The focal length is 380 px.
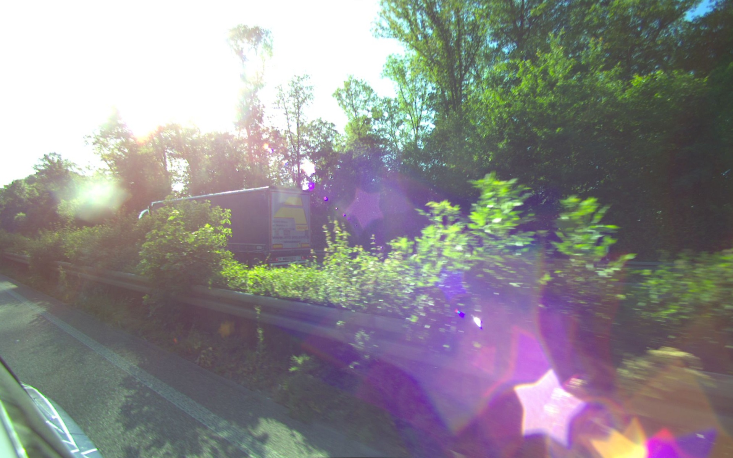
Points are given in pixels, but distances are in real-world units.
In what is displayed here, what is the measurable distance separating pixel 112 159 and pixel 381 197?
59366mm

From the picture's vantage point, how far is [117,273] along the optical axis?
7.58 meters

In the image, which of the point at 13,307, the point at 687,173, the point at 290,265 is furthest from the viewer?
the point at 687,173

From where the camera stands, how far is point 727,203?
14.2 metres

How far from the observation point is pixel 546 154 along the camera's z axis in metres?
20.1

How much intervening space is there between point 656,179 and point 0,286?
78.6 feet

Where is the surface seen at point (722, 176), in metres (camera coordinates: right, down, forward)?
(13.47, -1.86, 14.20)

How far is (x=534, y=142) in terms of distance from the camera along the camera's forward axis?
1751 centimetres

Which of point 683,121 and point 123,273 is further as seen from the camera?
point 683,121

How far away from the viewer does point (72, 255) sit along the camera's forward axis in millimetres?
9586

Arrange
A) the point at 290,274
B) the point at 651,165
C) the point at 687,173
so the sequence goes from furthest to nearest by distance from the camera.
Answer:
the point at 651,165
the point at 687,173
the point at 290,274

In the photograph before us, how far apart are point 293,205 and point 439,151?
12470mm

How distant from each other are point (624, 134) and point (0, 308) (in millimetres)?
21940

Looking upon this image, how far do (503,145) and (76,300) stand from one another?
1762 centimetres

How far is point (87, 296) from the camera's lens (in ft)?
30.2

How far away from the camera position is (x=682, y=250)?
14820mm

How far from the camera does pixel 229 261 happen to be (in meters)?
6.38

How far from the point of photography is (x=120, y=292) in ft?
35.4

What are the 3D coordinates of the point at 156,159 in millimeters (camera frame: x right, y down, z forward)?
(-29626, -9602, 55270)

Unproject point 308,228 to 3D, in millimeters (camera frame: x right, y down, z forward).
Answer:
(-2318, 9, 16787)

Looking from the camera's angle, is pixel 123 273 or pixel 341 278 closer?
pixel 123 273

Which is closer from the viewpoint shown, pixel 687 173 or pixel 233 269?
pixel 233 269

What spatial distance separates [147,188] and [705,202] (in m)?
60.2
